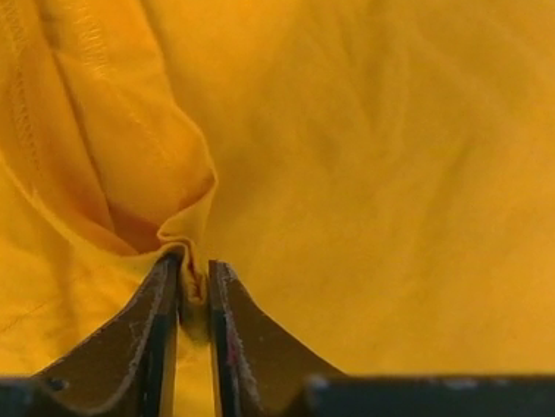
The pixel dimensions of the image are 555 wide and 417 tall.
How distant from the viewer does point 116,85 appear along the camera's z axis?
14.7cm

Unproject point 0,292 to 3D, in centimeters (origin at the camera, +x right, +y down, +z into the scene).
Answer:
(-7.6, 2.3, 15.0)

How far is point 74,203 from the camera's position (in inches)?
5.91

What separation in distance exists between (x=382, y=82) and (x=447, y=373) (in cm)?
9.3

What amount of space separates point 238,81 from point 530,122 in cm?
8.7

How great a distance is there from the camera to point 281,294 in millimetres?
172

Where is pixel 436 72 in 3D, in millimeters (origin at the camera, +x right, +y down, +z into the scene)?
(44, -38, 168)

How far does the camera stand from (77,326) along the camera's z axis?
0.157 metres

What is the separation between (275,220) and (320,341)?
4.0 cm

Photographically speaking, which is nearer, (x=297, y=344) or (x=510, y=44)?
(x=297, y=344)

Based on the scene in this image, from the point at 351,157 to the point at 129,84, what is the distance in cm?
6.6

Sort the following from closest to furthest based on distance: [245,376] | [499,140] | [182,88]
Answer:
[245,376] → [182,88] → [499,140]

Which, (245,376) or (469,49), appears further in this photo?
(469,49)

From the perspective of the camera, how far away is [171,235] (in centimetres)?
15.4

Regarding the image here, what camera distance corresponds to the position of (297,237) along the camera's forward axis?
169 mm

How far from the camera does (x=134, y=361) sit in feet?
0.270

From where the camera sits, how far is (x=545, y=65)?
0.570ft

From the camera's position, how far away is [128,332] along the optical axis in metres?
0.094

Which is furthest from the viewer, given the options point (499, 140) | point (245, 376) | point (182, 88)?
point (499, 140)

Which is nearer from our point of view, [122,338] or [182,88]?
[122,338]

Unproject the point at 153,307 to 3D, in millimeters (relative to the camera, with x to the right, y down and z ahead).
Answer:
(-24, 19, 107)

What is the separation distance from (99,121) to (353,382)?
0.425 ft

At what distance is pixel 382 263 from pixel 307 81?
0.191 feet
